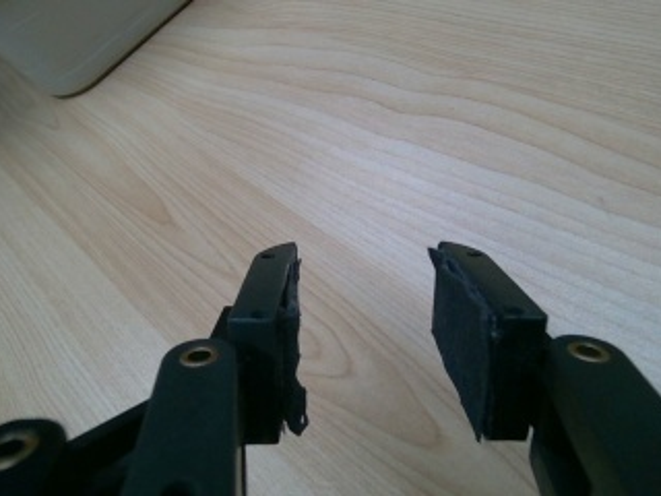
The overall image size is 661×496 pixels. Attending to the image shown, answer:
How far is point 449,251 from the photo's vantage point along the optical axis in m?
0.096

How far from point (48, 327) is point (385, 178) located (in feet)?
0.554

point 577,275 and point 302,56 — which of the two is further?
point 302,56

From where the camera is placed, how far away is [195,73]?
0.279m

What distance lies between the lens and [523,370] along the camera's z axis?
0.236 feet

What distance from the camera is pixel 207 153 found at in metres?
0.237

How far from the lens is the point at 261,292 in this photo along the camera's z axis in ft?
0.270

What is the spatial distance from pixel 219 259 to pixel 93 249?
0.075 metres

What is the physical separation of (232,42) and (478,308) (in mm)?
267

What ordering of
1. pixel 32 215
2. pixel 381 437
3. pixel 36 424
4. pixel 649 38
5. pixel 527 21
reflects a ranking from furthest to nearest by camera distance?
pixel 32 215 → pixel 527 21 → pixel 649 38 → pixel 381 437 → pixel 36 424

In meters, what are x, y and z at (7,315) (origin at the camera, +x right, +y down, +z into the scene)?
(-0.159, 0.033, 0.219)

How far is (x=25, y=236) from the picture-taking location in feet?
0.807

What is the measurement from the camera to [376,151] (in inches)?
8.04

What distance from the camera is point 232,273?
7.55 inches

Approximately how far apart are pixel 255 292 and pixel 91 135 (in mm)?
249

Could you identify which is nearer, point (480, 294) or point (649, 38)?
point (480, 294)

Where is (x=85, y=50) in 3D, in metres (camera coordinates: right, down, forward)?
(-0.158, -0.128, 0.289)

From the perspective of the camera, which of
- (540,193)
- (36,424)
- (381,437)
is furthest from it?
(540,193)

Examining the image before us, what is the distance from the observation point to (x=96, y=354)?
0.191 m

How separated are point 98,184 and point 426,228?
0.185 metres

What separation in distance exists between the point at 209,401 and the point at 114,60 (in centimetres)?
31.6

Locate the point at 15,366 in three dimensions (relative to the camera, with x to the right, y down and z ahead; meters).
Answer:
(-0.142, 0.053, 0.200)

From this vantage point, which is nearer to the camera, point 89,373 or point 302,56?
point 89,373
